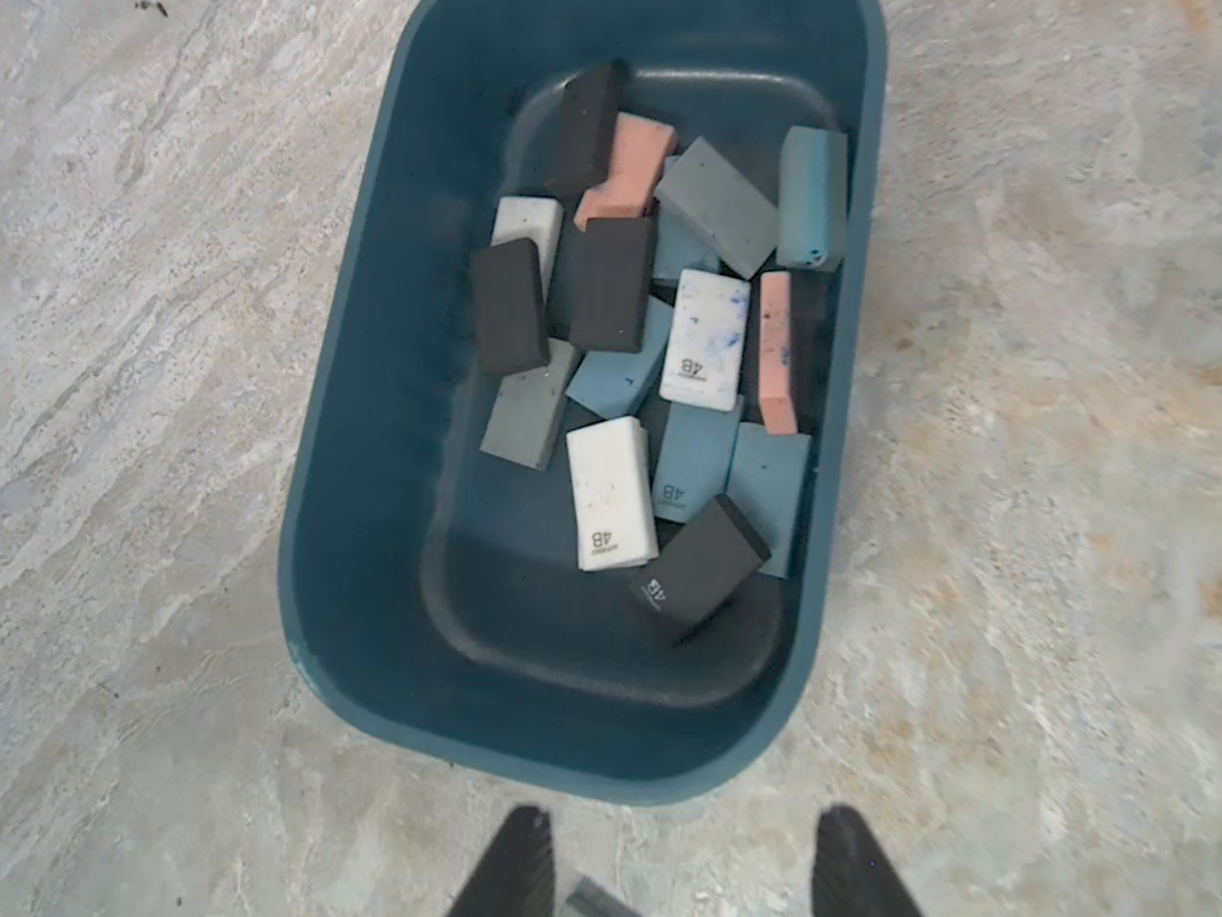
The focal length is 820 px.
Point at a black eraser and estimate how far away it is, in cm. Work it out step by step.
Position in the image: (510, 313)
Endpoints: (499, 243), (515, 371)
Size in pixels = √((515 - 499)² + (371 - 243)²) = 129 px
True size ≈ 4.5 cm
Distance = focal length × true size / size in pixels = 820 × 4.5 / 129 = 28.6 cm
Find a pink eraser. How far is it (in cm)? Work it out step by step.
Position in the image: (639, 141)
Endpoints: (608, 217), (652, 120)
Size in pixels = √((652 - 608)² + (217 - 120)²) = 107 px
True size ≈ 3.8 cm
Distance = focal length × true size / size in pixels = 820 × 3.8 / 107 = 29.1 cm
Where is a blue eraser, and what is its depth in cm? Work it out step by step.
Position in the image: (809, 248)
Endpoints: (809, 270), (816, 128)
Size in pixels = √((816 - 809)² + (270 - 128)²) = 142 px
True size ≈ 4.8 cm
Distance = focal length × true size / size in pixels = 820 × 4.8 / 142 = 27.7 cm
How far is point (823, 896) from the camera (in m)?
0.086
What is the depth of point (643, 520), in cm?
26.3
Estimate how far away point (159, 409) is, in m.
0.352
